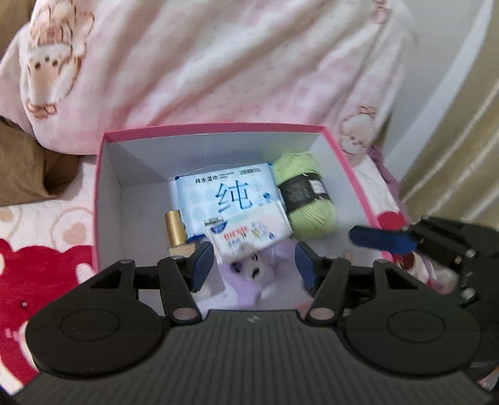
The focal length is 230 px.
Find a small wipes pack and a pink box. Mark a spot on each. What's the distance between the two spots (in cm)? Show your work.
Small wipes pack: at (255, 230), depth ≈ 24.2 cm
Pink box: at (139, 163), depth ≈ 25.9 cm
Offset in the image plane ≈ 16.0 cm
Depth offset = 25.9 - 24.2 = 1.7 cm
Distance = √(offset in the image plane² + depth offset²) = √(16.0² + 1.7²) = 16.1 cm
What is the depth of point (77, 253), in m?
0.222
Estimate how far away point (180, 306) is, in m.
0.064
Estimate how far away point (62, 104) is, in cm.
18.4
